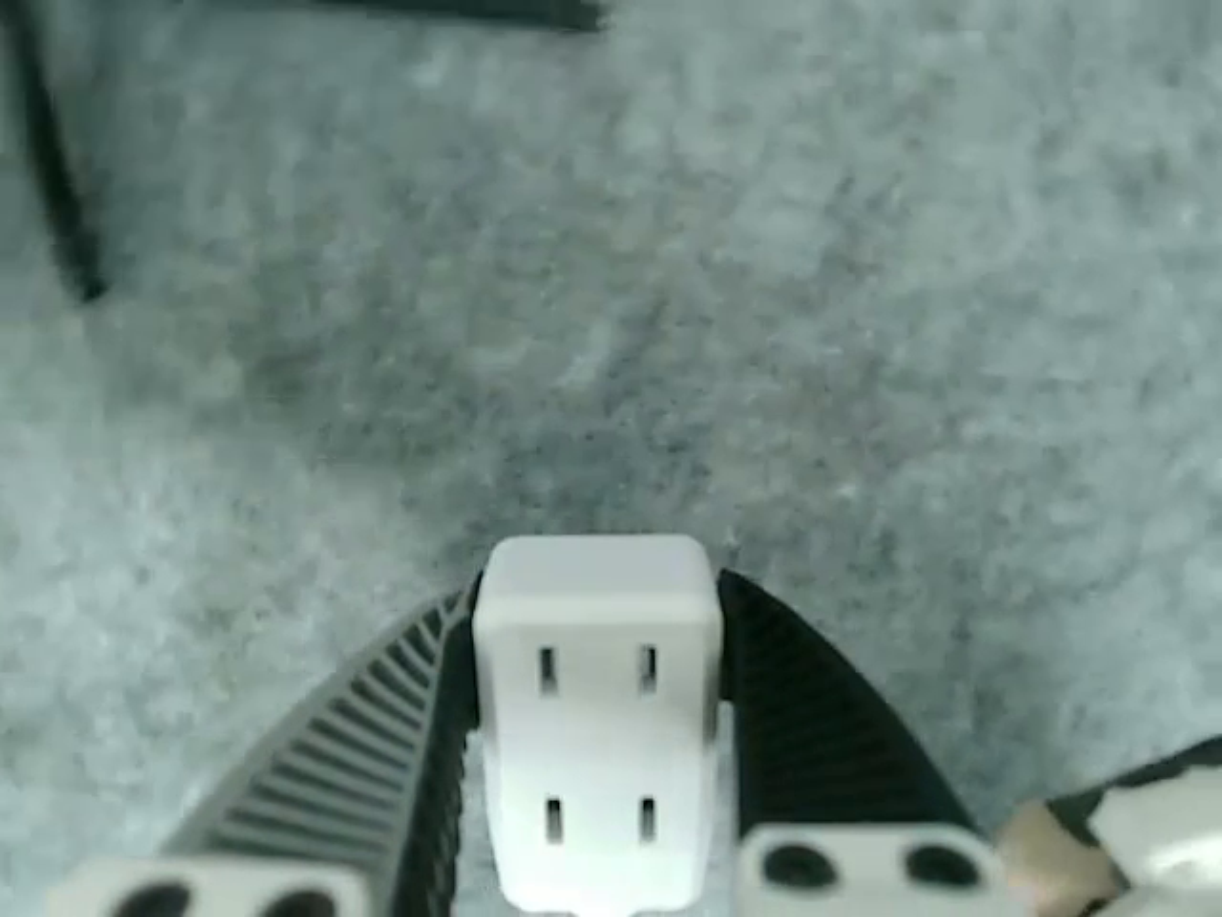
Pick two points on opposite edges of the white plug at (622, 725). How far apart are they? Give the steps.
Real size ≈ 3.0 cm
Edges: (481, 728), (714, 724)
Size in the image = √((714 − 481)² + (728 − 724)²) = 233 px
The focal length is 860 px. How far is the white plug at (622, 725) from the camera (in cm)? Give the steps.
Depth = focal length × real size / size in the image = 860 × 3.0 / 233 = 11.1 cm
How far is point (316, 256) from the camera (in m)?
0.123
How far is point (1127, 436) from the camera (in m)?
0.140
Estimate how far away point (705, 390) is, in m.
0.134
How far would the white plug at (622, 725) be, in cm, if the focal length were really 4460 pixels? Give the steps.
Depth = focal length × real size / size in the image = 4460 × 3.0 / 233 = 57.4 cm
